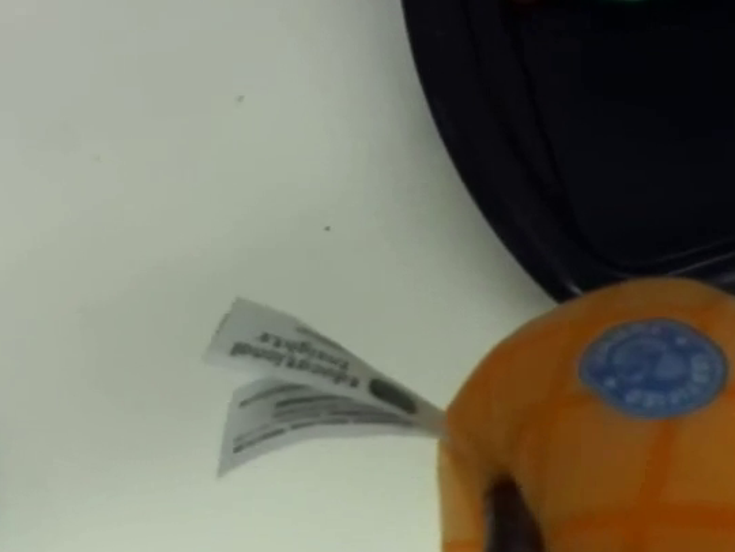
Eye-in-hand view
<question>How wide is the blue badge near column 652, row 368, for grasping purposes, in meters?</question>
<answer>Roughly 0.022 m</answer>
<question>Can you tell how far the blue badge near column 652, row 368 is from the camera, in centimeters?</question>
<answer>Roughly 15.2 cm</answer>
